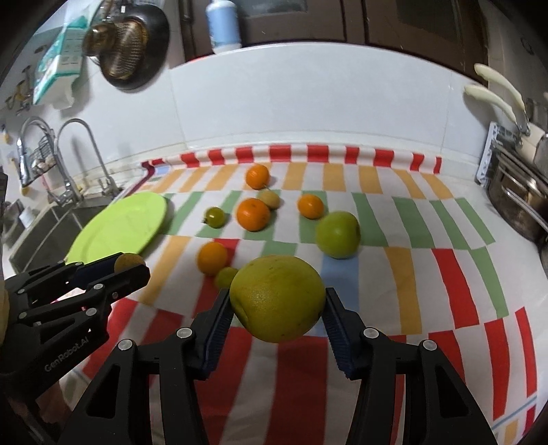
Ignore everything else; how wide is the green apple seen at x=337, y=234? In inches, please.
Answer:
Just about 1.8 inches.
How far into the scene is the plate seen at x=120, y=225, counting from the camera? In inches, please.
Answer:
About 11.9 inches from the camera.
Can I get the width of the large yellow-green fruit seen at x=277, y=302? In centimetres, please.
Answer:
4.5 centimetres wide.
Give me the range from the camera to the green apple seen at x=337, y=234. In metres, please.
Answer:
It's 0.196 metres away.
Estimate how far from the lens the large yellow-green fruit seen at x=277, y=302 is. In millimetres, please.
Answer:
I'd estimate 88 millimetres.
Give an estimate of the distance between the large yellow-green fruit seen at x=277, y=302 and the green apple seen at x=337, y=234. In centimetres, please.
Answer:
Best guess: 12.7 centimetres.
